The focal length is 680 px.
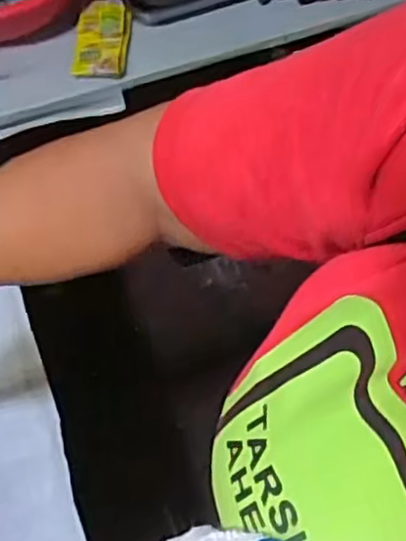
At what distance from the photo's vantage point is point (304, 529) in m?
0.261

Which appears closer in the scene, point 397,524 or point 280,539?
point 397,524

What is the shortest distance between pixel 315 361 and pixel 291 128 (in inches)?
4.16

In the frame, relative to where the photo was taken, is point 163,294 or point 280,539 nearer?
point 280,539

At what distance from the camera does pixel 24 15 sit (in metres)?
1.007

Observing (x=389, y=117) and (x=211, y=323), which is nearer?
(x=389, y=117)

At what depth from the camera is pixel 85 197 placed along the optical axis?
40.8cm

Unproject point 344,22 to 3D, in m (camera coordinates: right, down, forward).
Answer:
(0.236, -0.414, 1.108)

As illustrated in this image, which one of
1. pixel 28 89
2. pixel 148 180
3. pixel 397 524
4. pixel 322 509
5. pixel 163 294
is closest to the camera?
pixel 397 524

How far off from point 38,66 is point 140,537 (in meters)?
0.694

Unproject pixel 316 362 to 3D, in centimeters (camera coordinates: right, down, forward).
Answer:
(4.5, 3.7, 26.8)

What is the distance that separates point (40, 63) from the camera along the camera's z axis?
104.7cm

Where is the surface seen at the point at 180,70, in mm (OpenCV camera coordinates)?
(-34, -309, 1058)

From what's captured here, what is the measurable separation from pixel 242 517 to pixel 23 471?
0.525 metres

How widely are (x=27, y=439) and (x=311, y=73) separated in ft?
1.959

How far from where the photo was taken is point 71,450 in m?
0.694

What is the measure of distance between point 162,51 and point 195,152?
0.769 metres

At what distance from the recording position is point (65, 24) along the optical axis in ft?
3.475

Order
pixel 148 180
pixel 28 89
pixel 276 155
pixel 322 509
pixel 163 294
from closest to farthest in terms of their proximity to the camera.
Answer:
pixel 322 509 → pixel 276 155 → pixel 148 180 → pixel 163 294 → pixel 28 89

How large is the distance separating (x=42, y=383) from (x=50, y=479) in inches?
4.31

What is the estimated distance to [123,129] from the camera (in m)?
0.403

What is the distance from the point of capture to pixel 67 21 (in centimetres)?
106.4

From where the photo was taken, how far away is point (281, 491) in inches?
10.61
